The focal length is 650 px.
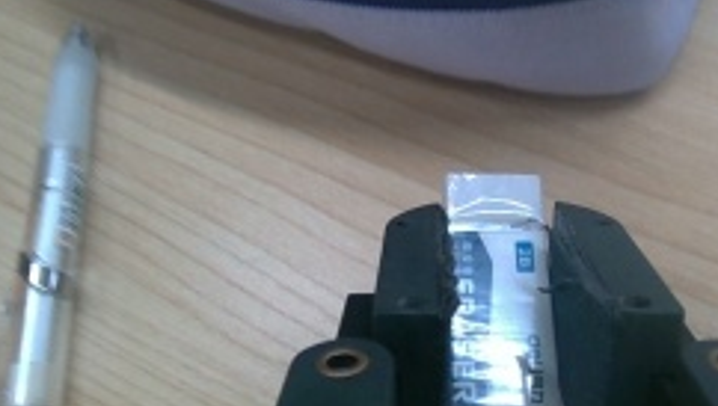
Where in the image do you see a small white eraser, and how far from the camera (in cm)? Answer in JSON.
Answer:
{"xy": [493, 194], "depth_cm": 9.8}

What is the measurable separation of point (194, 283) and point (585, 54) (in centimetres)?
10.3

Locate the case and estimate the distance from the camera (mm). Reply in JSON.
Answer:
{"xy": [559, 45], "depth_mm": 140}

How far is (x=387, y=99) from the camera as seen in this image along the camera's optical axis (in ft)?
0.577

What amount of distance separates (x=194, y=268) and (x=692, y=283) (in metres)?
0.111

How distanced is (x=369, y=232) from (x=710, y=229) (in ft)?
0.255

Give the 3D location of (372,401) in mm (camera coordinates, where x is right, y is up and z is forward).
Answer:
(1, -20, 63)

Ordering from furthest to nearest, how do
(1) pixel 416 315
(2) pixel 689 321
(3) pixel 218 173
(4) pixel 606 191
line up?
(3) pixel 218 173 → (4) pixel 606 191 → (2) pixel 689 321 → (1) pixel 416 315

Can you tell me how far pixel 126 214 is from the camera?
16.6 centimetres

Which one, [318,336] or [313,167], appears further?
[313,167]

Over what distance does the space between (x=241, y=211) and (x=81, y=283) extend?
39 millimetres

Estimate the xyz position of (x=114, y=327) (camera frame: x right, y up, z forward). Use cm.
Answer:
(-5.2, -2.7, 14.7)

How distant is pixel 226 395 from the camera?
13.3 cm

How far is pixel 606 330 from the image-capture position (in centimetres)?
7.0

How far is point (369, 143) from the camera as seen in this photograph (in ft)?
0.550

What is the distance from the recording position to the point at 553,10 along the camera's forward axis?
5.18 inches

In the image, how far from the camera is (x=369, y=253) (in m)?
0.147

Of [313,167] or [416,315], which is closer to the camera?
[416,315]

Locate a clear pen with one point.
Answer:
(51, 268)

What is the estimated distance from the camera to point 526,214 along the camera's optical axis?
3.73 inches
